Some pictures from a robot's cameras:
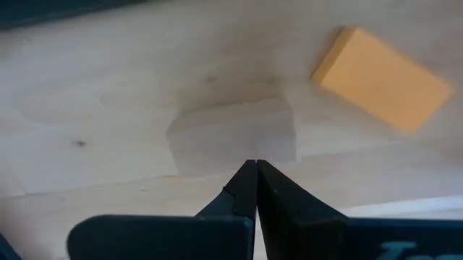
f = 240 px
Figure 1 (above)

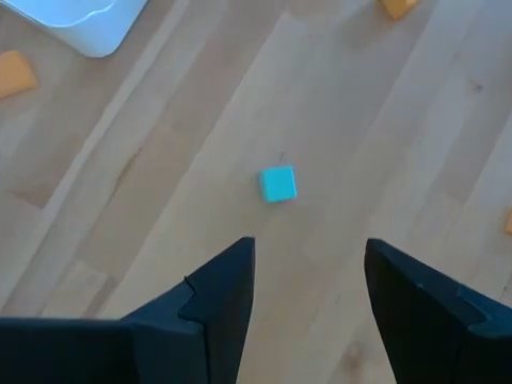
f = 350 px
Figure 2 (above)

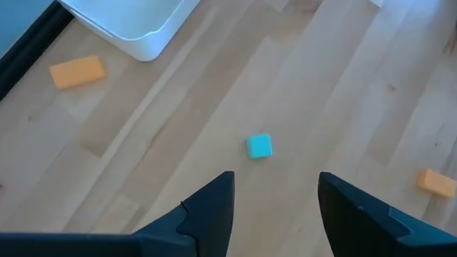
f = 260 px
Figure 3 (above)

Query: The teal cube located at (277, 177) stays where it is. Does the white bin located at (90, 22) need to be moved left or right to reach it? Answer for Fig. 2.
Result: right
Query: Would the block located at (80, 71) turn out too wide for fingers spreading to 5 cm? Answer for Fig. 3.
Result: no
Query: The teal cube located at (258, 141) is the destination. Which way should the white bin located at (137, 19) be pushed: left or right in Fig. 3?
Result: right
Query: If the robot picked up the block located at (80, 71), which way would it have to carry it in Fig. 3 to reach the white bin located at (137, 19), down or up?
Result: up
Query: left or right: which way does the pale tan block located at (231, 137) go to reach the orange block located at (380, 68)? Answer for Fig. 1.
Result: right
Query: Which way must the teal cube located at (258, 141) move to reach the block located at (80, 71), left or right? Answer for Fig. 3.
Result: left
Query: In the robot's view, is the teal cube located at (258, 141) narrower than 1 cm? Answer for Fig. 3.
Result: no
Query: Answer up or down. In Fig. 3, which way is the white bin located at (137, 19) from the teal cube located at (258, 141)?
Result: up
